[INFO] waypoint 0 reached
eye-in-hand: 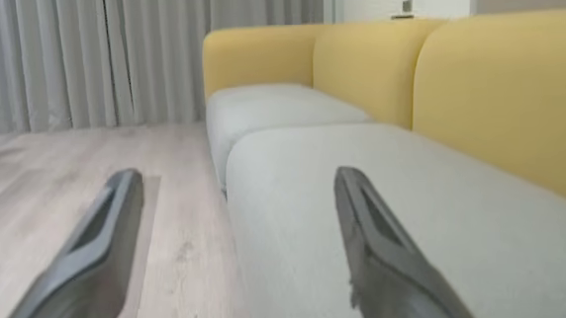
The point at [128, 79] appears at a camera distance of 3.41 m.
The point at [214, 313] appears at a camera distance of 1.17 m.
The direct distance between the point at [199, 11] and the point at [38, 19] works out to 1.12 m.
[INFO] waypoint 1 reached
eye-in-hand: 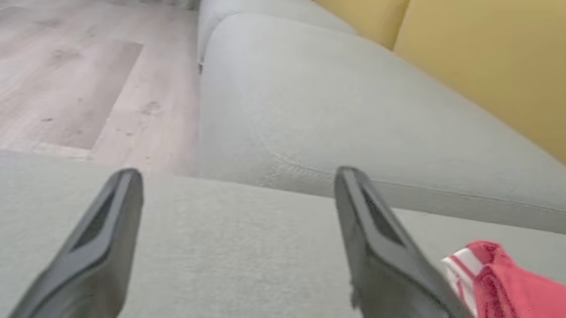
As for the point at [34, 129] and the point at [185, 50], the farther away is the point at [185, 50].
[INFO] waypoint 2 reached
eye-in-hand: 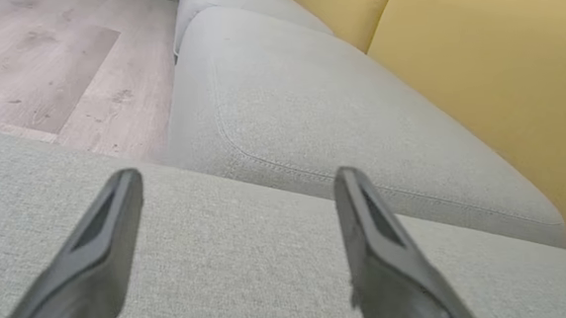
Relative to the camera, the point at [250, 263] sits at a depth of 0.31 m.
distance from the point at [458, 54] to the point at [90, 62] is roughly 1.22 m
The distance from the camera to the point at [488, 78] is 1.06 m.
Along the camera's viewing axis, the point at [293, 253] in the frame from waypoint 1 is 0.33 m out.
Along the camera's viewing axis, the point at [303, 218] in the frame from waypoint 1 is 0.38 m out.
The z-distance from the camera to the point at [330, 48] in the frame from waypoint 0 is 2.40 m.
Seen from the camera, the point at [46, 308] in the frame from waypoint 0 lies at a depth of 0.07 m.
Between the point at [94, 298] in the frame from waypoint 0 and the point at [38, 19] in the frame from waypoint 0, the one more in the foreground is the point at [94, 298] in the frame from waypoint 0.
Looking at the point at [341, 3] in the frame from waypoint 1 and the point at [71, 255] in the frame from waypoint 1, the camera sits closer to the point at [71, 255] in the frame from waypoint 1.
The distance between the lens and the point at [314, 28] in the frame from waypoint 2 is 1.55 m.
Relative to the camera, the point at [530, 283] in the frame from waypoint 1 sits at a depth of 0.28 m.
